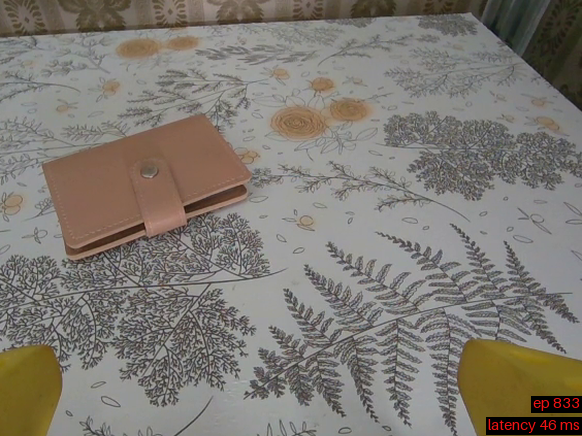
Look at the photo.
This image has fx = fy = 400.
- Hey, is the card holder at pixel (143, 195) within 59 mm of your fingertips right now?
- no
